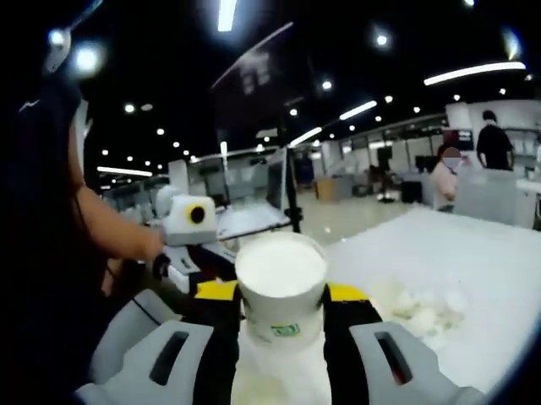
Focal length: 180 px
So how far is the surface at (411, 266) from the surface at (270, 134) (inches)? about 240.6 inches
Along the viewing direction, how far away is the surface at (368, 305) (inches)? about 3.0 inches
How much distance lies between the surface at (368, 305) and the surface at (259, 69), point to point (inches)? about 29.5 inches
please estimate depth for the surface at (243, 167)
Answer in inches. about 232.3 inches
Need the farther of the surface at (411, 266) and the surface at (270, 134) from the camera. the surface at (270, 134)
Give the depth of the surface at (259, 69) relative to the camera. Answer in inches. about 21.3 inches
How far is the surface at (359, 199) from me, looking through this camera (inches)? about 191.7 inches
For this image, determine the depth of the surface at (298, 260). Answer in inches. about 4.0 inches
